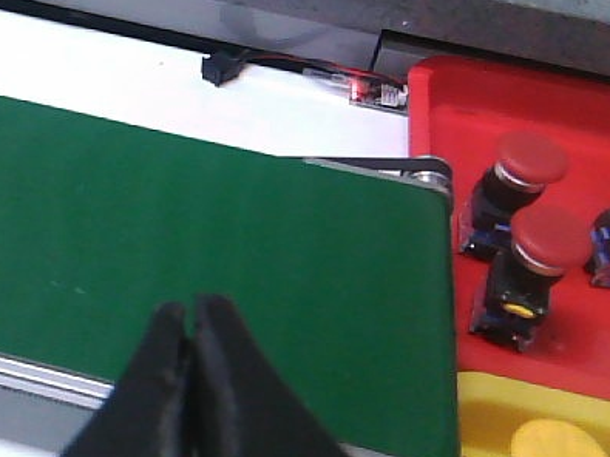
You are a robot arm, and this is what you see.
Query: Estimate depth: the red button at (532, 158). Round it. Reply in plain English.
Result: I'd say 41cm.
Query: Is the red tray nearer the camera than the green conveyor belt, or is it the reverse? Reply in plain English.
Result: The closer one is the green conveyor belt.
Query: Does the red button at (532, 158) fit in 6cm of space side to side? Answer yes or no.
Result: yes
